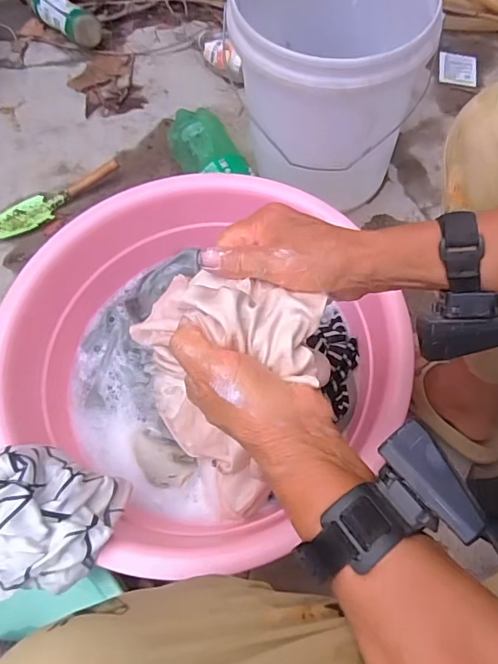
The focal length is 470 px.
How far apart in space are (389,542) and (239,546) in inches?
10.90

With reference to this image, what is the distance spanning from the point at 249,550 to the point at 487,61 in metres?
1.08

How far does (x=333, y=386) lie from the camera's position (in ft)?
2.03

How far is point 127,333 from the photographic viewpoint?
693 millimetres

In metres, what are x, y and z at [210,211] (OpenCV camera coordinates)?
(-0.051, -0.172, 0.671)

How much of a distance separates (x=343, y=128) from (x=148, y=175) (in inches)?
15.84

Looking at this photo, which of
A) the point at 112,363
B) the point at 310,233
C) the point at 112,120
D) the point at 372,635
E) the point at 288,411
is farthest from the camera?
the point at 112,120

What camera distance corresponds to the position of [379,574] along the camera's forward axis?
234mm

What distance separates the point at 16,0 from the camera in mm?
1037

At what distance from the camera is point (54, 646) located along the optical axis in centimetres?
19.9

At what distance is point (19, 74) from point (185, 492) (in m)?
0.92

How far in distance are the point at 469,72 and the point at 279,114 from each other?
1.995 feet

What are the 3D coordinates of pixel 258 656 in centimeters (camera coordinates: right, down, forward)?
(0.5, 14.4, 21.3)

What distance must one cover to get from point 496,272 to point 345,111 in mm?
410

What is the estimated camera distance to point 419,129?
2.944ft

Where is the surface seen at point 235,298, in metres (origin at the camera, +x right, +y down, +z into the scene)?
(-0.007, -0.022, 0.303)

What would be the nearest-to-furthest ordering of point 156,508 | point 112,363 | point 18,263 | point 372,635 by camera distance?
point 372,635, point 156,508, point 112,363, point 18,263

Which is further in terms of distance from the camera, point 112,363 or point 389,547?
point 112,363

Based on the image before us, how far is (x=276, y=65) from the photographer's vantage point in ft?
1.86

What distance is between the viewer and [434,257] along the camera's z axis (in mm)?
302

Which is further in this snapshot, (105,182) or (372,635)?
(105,182)

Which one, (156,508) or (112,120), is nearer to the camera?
(156,508)

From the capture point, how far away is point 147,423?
645 millimetres
